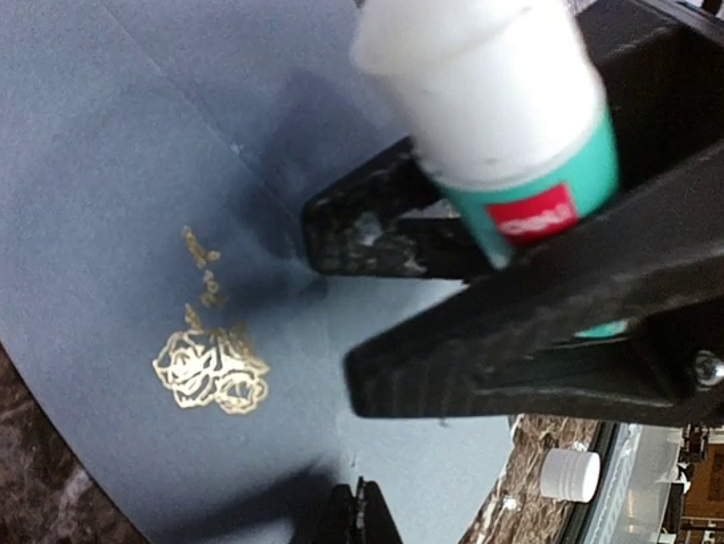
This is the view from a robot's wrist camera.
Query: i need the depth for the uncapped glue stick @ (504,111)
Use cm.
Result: approx. 3.8 centimetres
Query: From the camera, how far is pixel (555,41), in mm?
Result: approx. 35 millimetres
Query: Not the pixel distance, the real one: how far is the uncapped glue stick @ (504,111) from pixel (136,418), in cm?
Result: approx. 7.0 centimetres
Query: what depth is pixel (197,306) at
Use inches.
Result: approx. 3.0 inches
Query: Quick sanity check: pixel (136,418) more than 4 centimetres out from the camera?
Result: yes
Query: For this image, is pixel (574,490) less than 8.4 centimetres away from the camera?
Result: no
